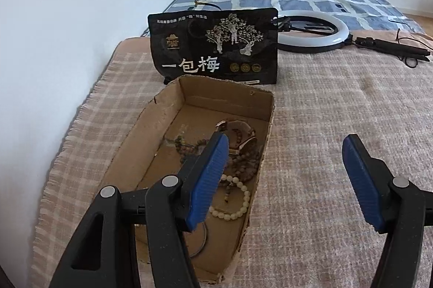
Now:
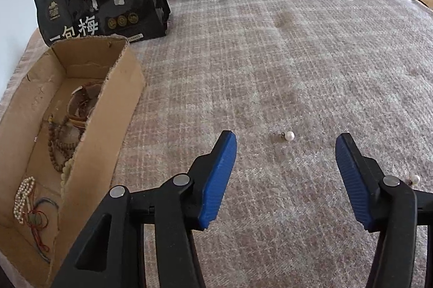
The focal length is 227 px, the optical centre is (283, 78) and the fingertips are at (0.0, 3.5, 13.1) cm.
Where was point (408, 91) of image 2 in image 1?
out of view
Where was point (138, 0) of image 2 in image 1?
[262, 55]
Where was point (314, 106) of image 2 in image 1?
[391, 151]
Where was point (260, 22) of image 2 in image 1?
[350, 84]
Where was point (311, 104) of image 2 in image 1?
[389, 150]
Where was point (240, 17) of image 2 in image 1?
[335, 77]
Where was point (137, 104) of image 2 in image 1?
[269, 139]
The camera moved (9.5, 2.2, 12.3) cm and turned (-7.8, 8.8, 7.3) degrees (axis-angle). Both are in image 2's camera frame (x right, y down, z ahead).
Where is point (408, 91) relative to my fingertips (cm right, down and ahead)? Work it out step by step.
Match in image 1: out of view, so can't triangulate
Depth ≈ 23.9 cm
Right of the camera ≈ 14.8 cm
Down from the camera ≈ 1.5 cm
From the fingertips = (right, down, depth) - fingertips = (14.8, 1.5, 23.9) - (0.0, 3.5, 13.1) = (14.8, -2.0, 10.8) cm
If I closed now, would that point be between the fingertips? no
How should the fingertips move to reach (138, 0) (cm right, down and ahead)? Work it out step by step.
Match in image 1: (262, 55)
Lens distortion: too large to triangulate
Depth ≈ 24.4 cm
Right of the camera ≈ -19.5 cm
Down from the camera ≈ -10.5 cm
From the fingertips = (right, down, depth) - fingertips = (-19.5, -10.5, 24.4) - (0.0, 3.5, 13.1) = (-19.5, -14.0, 11.3) cm
If I closed now, would that point be between the fingertips? no
